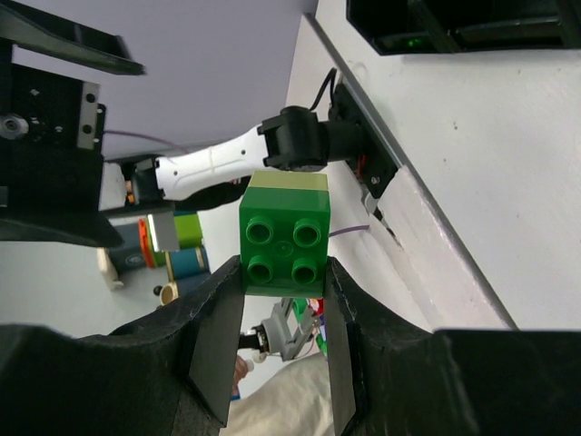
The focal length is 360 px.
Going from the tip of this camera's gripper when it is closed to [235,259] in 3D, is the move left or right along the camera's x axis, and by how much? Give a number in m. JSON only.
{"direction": "left", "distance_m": 0.018}

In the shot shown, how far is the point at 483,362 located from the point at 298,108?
48.8cm

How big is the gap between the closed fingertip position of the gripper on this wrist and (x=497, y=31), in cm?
25.2

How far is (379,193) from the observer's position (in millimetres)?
525

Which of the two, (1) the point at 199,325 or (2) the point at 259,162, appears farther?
(2) the point at 259,162

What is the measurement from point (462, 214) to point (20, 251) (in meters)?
3.229

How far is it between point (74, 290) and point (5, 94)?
2898 mm

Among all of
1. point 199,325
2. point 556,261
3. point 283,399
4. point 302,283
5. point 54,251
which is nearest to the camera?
point 199,325

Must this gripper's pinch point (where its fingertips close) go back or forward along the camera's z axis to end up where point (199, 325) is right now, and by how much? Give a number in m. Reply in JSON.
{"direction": "back", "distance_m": 0.072}

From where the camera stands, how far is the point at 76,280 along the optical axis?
2649mm

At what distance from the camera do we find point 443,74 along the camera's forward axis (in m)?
0.379

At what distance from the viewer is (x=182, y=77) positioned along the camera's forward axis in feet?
2.292

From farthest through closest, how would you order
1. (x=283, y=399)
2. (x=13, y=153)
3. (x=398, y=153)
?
(x=283, y=399) → (x=398, y=153) → (x=13, y=153)

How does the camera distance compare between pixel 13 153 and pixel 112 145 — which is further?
pixel 112 145

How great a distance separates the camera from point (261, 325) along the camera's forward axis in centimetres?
114.5

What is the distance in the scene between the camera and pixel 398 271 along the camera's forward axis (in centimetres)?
53.1

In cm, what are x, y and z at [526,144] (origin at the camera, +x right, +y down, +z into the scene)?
(19.7, -6.2, 30.4)

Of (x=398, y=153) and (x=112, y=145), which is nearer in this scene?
(x=398, y=153)

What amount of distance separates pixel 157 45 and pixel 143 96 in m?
0.113

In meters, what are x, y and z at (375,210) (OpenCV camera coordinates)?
(0.121, -0.010, 0.554)

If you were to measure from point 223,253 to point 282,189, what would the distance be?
2560mm

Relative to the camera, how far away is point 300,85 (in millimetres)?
741

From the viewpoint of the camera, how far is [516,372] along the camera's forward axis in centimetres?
3.1

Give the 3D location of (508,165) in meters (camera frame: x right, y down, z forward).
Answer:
(0.194, -0.047, 0.324)

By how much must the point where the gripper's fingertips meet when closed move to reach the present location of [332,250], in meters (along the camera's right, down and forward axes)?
(0.080, 0.054, 0.613)

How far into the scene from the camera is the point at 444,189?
408 millimetres

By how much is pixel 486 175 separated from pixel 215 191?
5.289 ft
